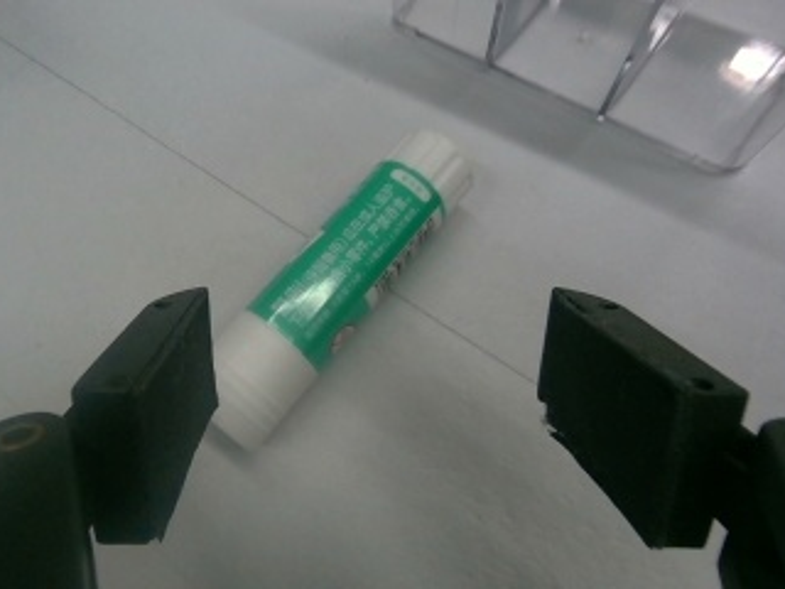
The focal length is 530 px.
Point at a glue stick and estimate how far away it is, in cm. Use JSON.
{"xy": [278, 344], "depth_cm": 12.5}
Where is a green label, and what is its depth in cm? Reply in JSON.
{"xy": [325, 288], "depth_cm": 12.9}
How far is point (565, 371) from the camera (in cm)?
9.1
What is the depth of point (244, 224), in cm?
16.7
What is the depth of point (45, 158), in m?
0.18
